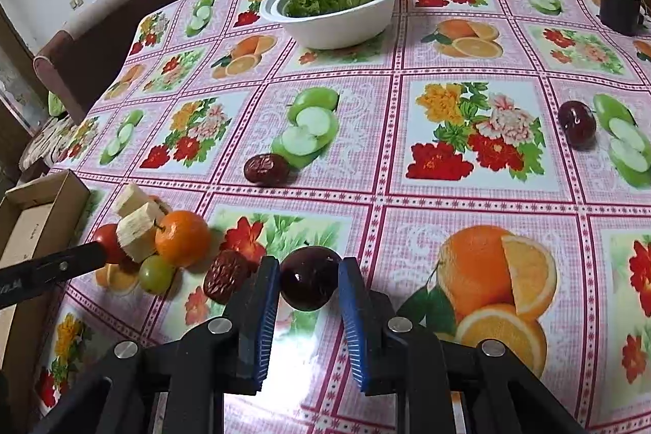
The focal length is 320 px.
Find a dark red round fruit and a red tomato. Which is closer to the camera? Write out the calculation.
Dark red round fruit: pixel (311, 267), depth ~ 11.9 cm
Red tomato: pixel (106, 233), depth ~ 19.1 cm
Comparison: 11.9 < 19.1
Closer to the camera: dark red round fruit
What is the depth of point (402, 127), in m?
0.205
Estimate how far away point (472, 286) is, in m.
0.130
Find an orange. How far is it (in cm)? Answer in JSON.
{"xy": [183, 233], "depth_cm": 17.4}
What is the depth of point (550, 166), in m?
0.149
